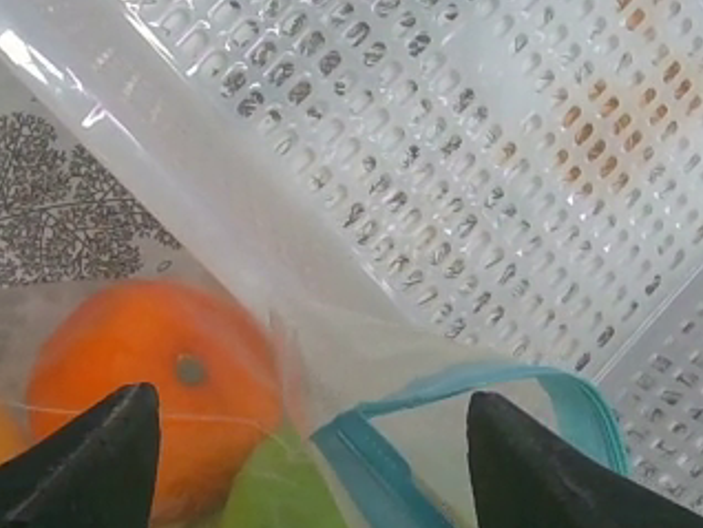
**How far does pixel (155, 199) sit from pixel (425, 226)? Give it in inches. Return JSON.**
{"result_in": 6.2}

**At what distance from the camera does pixel (425, 226) appear? Give it in inches. Return JSON.**
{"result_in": 13.7}

**Could you check if pixel (697, 374) is closer to the camera than 20 inches? Return JSON.**
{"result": true}

**Tell which is farther away: pixel (155, 199) or pixel (690, 100). Return JSON.**
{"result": "pixel (690, 100)"}

